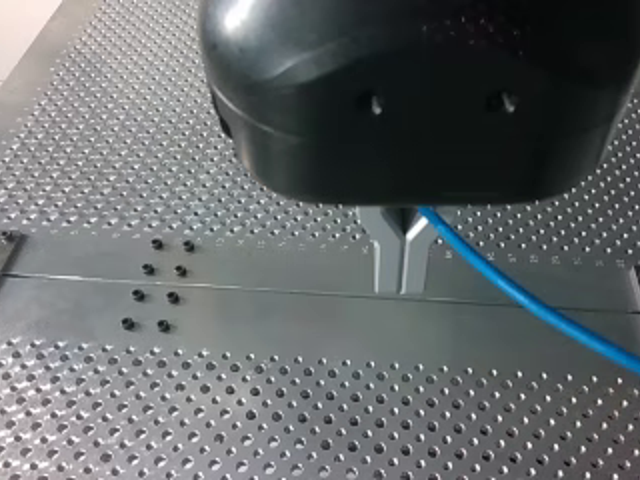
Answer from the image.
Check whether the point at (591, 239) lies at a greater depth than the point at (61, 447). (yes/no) Yes.
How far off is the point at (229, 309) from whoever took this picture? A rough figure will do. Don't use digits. Five hundred thirty-six millimetres.
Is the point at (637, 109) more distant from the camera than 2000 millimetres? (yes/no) No.
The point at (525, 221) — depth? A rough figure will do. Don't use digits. Five hundred ninety-five millimetres.
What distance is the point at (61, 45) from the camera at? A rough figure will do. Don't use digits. Eight hundred twenty-two millimetres.
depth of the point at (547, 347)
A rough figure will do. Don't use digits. Five hundred millimetres.
